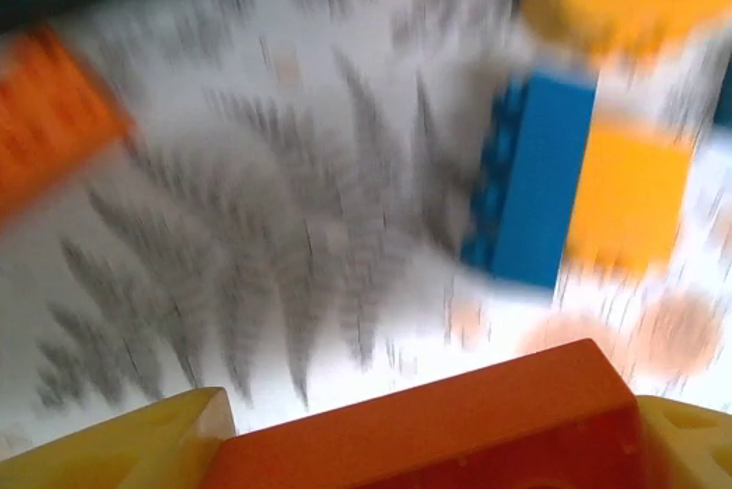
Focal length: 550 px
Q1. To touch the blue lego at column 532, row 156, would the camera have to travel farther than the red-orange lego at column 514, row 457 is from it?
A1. Yes.

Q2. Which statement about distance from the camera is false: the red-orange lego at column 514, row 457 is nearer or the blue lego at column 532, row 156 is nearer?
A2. The blue lego is nearer.

